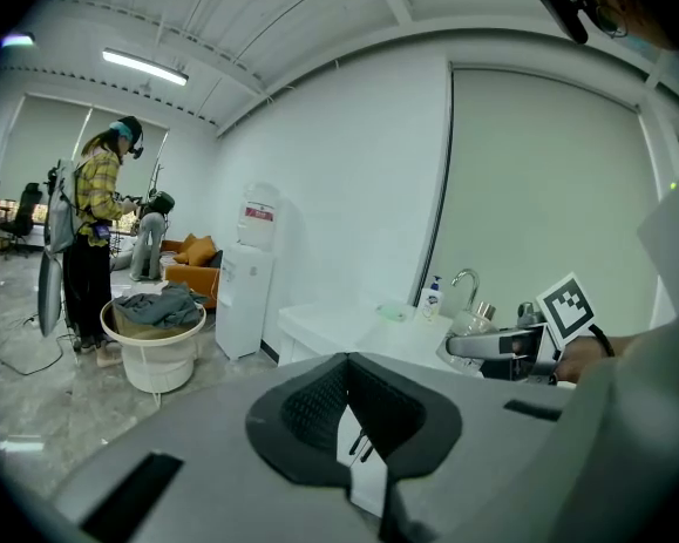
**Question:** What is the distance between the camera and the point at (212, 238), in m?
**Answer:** 2.302 m

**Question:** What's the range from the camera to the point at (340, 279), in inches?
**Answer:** 39.1 in

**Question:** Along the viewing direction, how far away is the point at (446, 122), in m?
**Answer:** 0.725 m

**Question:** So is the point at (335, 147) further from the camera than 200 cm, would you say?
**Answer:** no

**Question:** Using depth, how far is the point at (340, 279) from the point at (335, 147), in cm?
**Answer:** 91.2 cm

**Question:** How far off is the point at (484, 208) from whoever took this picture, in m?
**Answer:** 0.731 m

